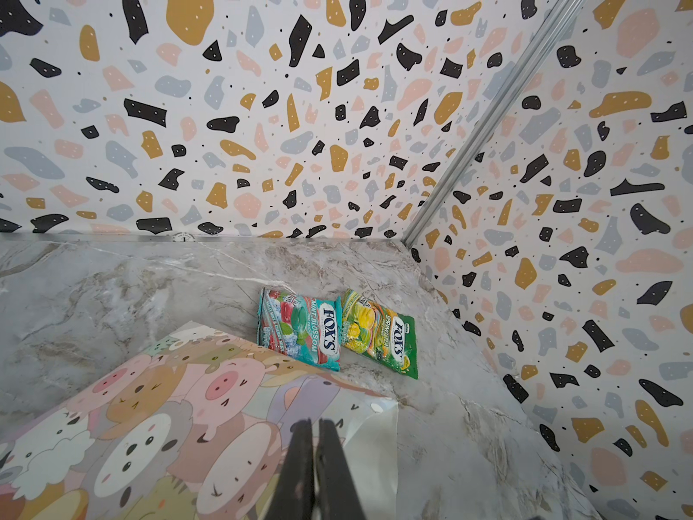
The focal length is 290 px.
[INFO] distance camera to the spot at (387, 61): 52.6 cm
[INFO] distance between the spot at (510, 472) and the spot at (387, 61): 68.3 cm
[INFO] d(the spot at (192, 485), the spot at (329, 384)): 8.8 cm
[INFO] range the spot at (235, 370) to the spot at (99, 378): 24.9 cm
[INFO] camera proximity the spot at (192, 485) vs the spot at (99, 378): the spot at (192, 485)
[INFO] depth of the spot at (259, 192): 58.1 cm
